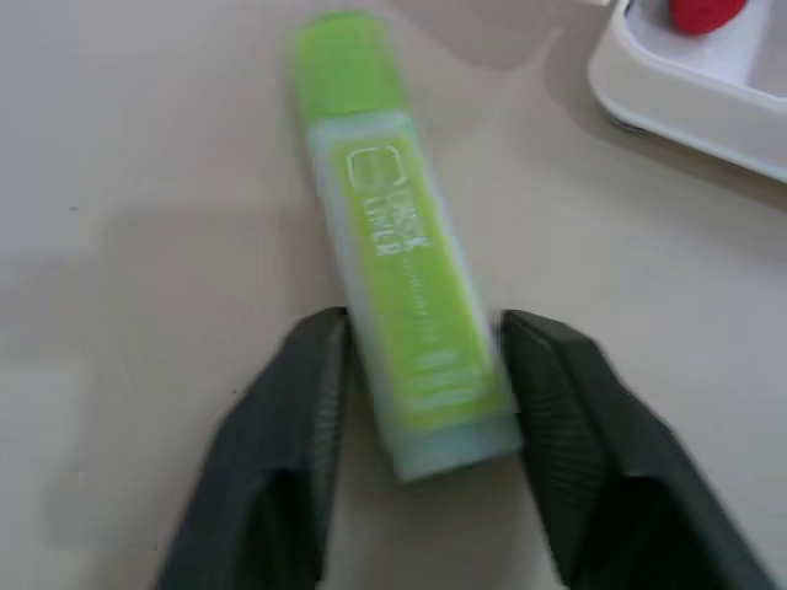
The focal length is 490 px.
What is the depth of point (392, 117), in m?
0.109
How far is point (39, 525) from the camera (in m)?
0.087
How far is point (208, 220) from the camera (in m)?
0.113
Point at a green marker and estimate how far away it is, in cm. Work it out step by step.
Pixel: (401, 246)
Edge pixels: (335, 256), (452, 226)
Size in pixels = √((452 - 335)² + (256 - 226)²) = 121 px
Actual size ≈ 2.5 cm
Depth = focal length · actual size / size in pixels = 490 · 2.5 / 121 = 10.1 cm
